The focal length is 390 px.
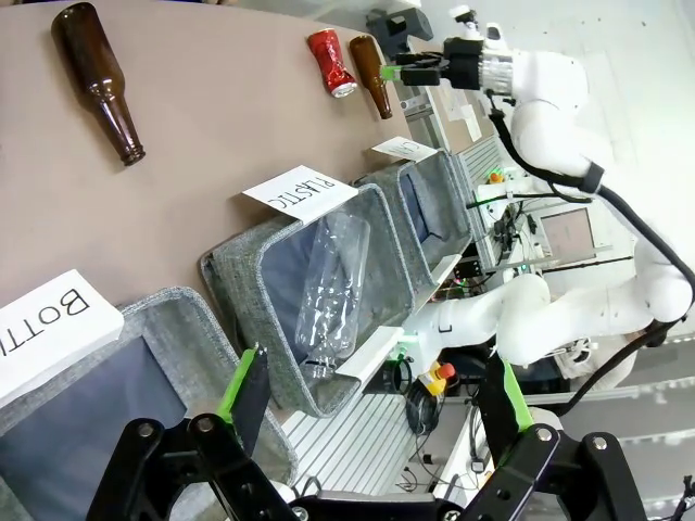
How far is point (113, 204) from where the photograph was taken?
350mm

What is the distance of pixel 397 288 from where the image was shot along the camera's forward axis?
2.064 ft

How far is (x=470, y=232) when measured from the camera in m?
0.891

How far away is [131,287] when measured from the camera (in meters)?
0.358

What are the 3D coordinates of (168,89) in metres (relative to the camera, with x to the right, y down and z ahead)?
(-0.219, -0.217, 0.416)

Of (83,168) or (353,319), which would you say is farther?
(353,319)

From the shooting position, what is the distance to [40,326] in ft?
0.764

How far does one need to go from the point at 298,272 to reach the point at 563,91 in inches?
19.42

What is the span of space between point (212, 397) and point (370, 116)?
648mm

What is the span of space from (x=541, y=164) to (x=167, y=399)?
0.588m

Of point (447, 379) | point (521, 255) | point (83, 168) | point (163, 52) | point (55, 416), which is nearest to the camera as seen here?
point (55, 416)

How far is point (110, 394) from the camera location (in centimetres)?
31.5

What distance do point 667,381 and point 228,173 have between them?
142.79 inches

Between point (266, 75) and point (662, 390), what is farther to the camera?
point (662, 390)

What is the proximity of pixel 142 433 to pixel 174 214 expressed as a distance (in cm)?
36.4

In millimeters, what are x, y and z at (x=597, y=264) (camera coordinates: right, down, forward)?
(1947, -15, 2639)

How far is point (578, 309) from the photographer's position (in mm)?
715

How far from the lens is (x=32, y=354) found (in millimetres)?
211

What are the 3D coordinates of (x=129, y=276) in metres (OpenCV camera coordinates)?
(-0.221, 0.010, 0.358)

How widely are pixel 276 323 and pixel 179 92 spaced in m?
0.310

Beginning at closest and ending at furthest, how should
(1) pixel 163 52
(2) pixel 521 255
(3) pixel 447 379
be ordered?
(1) pixel 163 52, (3) pixel 447 379, (2) pixel 521 255

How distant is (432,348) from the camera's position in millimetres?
928

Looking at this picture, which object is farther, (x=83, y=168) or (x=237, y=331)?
(x=237, y=331)
